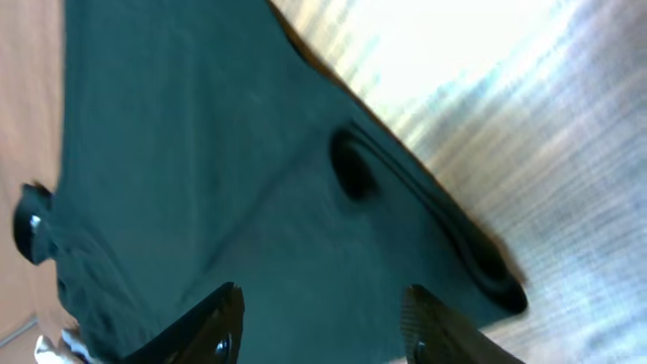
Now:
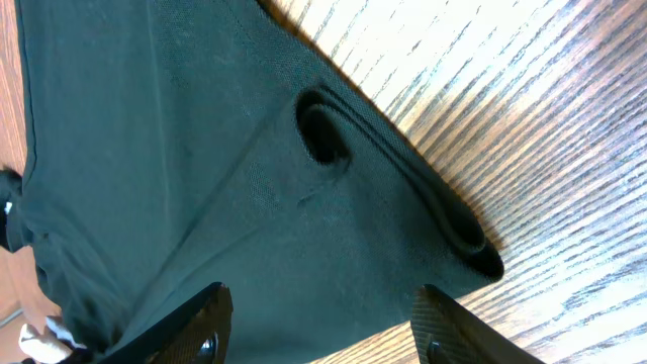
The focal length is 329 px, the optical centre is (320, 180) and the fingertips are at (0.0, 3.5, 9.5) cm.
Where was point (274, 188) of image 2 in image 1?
[302, 220]
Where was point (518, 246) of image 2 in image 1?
[542, 285]
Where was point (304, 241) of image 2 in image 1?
[328, 270]
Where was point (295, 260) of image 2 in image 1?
[317, 288]
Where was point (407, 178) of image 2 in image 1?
[435, 216]
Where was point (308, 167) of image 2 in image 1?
[338, 200]
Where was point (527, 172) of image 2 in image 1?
[546, 213]
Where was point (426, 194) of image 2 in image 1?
[451, 232]
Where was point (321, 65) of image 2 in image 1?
[350, 105]
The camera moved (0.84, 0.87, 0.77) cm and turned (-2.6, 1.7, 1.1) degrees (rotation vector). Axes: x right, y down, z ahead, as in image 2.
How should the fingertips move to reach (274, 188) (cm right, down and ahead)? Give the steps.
Match in image 1: (302, 220)
Lens distortion: small
Corrected for the turn = (302, 220) rotated by (2.6, -1.7, -1.1) degrees = (293, 205)
Disparity in x = 293 − 274 = 19 px
Pixels from centre = 293 − 320 = -27 px
Depth = (focal length × move right − pixels from centre × move ahead) / disparity = (329 × 0.84 − (-27) × 0.77) / 19 = (276.36 − (-20.79)) / 19 = 297.15 / 19 = 15.6 cm
Right of the camera = (x − centre x) × depth / focal length = (274 − 320) × 15.6 / 329 = -2.2 cm
Down from the camera = (y − centre y) × depth / focal length = (188 − 180) × 15.6 / 329 = 0.4 cm
Offset = (right, down, depth) − fingertips = (-2.2, 0.4, 15.6) − (0.0, 3.5, 9.5) = (-2.2, -3.1, 6.1) cm
Between the fingers? no
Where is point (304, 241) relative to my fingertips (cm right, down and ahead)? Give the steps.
Match in image 1: (328, 270)
Lens distortion: small
Corrected for the turn = (328, 270) rotated by (2.6, -1.7, -1.1) degrees = (320, 254)
Disparity in x = 320 − 304 = 16 px
Pixels from centre = 320 − 320 = 0 px
Depth = (focal length × move right − pixels from centre × move ahead) / disparity = (329 × 0.84 − 0 × 0.77) / 16 = (276.36 − 0) / 16 = 276.36 / 16 = 17.3 cm
Right of the camera = (x − centre x) × depth / focal length = (304 − 320) × 17.3 / 329 = -0.8 cm
Down from the camera = (y − centre y) × depth / focal length = (241 − 180) × 17.3 / 329 = 3.2 cm
Offset = (right, down, depth) − fingertips = (-0.8, 3.2, 17.3) − (0.0, 3.5, 9.5) = (-0.8, -0.3, 7.8) cm
Between the fingers? no
